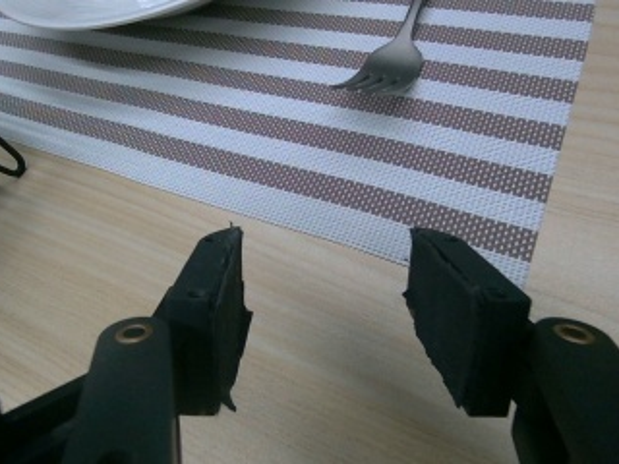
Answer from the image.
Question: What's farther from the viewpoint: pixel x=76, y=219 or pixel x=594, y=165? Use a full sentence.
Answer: Between pixel x=76, y=219 and pixel x=594, y=165, the object deeper in the scene is pixel x=76, y=219.

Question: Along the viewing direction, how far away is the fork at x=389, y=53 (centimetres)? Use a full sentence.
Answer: The fork at x=389, y=53 sits 18.3cm from the camera.

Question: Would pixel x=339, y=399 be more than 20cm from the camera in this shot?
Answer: Nope.

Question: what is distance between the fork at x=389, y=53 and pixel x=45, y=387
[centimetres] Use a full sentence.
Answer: The distance separating the fork at x=389, y=53 and pixel x=45, y=387 is roughly 18.7cm.

